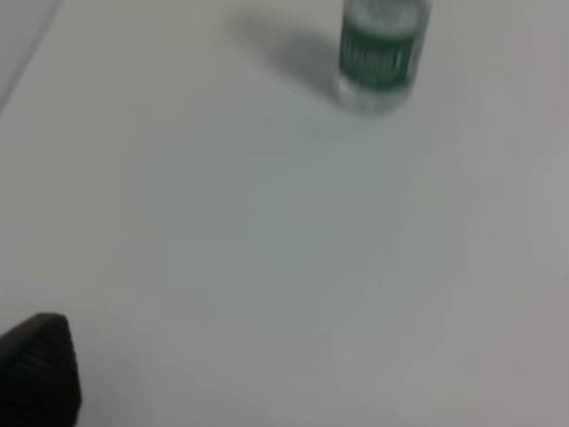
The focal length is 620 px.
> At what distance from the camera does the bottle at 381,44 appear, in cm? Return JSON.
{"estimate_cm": 39.9}
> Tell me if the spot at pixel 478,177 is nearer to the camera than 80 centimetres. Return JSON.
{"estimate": true}
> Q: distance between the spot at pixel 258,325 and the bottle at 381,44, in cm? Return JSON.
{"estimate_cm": 19.3}
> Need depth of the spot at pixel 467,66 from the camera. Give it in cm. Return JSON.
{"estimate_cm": 49.4}
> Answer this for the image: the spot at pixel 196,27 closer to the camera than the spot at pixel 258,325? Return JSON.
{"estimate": false}
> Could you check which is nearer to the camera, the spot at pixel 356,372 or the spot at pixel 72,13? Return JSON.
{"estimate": "spot at pixel 356,372"}
